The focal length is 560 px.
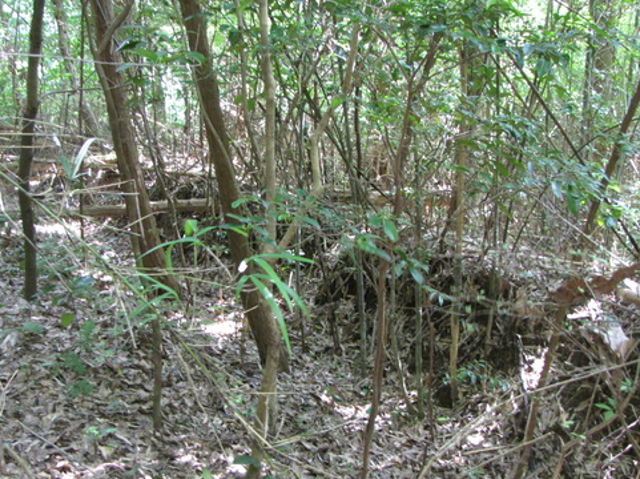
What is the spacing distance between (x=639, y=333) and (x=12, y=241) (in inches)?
195

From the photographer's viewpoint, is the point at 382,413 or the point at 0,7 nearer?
the point at 382,413

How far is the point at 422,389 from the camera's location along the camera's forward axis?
4.10 m

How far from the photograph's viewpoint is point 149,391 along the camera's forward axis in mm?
3443

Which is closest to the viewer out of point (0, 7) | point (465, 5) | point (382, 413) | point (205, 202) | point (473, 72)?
point (465, 5)

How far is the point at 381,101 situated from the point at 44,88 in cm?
519

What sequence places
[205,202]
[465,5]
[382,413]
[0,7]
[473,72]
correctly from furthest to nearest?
[0,7] → [205,202] → [382,413] → [473,72] → [465,5]

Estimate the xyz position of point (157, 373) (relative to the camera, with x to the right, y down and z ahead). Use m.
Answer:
(-0.88, 0.72, 2.94)

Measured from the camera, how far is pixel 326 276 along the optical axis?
4761mm

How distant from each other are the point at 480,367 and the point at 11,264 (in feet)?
13.4

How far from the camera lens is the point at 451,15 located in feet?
7.58

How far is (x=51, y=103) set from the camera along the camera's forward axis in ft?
26.6

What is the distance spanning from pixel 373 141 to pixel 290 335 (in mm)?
2358

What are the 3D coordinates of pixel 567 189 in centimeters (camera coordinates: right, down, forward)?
(104, -21, 241)

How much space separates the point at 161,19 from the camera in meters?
3.98

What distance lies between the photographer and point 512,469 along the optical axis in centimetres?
337

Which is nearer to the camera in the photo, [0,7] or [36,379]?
[36,379]

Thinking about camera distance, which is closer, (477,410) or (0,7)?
(477,410)

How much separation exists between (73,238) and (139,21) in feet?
8.72

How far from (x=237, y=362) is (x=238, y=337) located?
463 millimetres

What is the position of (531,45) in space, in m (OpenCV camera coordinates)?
(0.82, -0.75, 2.26)

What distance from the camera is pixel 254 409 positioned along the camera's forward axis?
3.32m

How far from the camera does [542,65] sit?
89.0 inches
